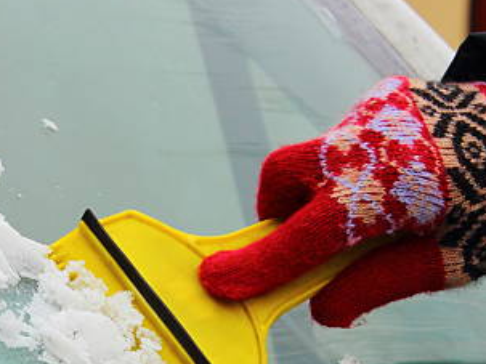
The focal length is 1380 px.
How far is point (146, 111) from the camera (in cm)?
81.1
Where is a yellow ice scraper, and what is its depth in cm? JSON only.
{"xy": [183, 303], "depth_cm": 70.7}
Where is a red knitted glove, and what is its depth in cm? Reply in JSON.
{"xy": [417, 193], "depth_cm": 67.6}
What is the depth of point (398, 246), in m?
0.715
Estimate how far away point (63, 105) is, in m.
0.786
